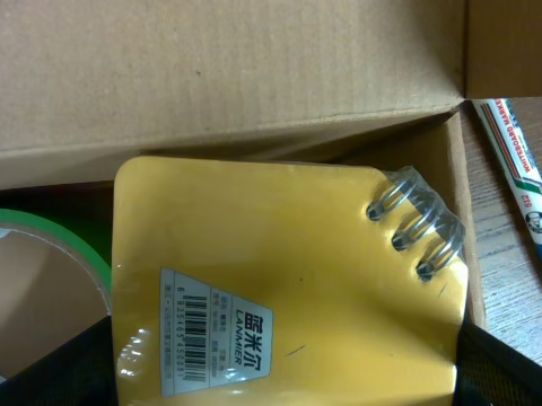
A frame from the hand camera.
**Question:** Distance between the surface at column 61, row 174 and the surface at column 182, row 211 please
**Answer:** 0.054 m

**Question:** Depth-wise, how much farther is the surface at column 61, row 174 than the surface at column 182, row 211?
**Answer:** 0.031 m

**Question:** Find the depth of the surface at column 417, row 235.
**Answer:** 0.077 m

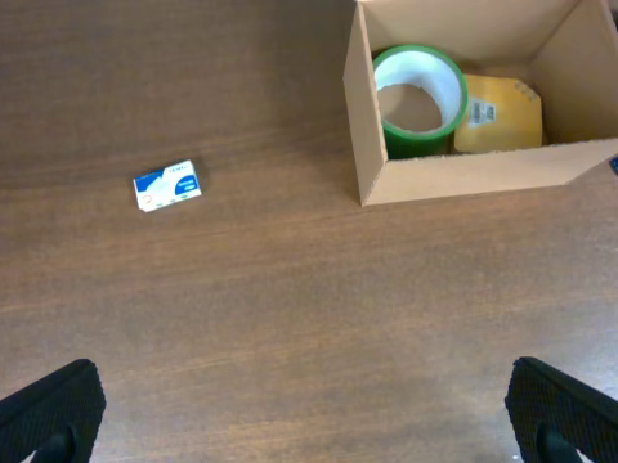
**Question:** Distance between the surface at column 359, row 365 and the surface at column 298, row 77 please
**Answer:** 0.275 m

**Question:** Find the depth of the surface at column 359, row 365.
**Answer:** 0.349 m

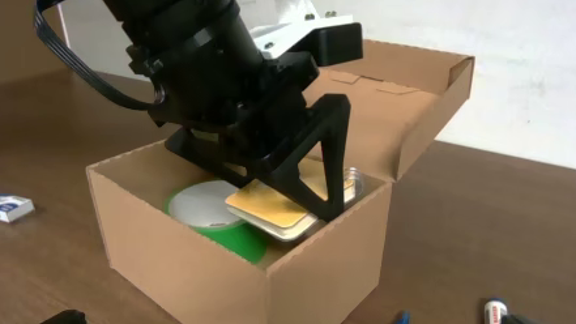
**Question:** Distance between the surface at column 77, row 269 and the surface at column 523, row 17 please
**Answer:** 0.552 m

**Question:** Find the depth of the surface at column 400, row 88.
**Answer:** 0.419 m

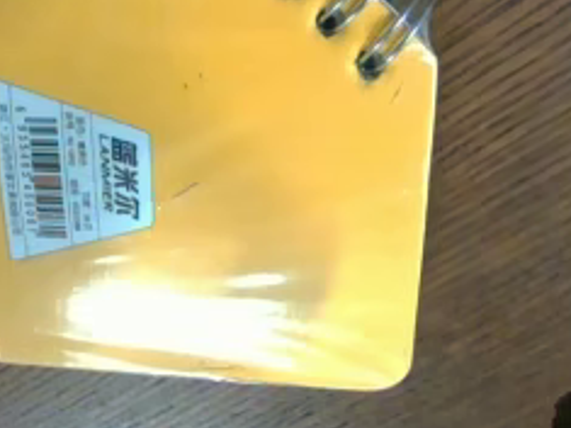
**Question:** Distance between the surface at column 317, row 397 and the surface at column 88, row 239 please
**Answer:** 0.056 m

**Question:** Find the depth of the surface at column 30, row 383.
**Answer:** 0.159 m

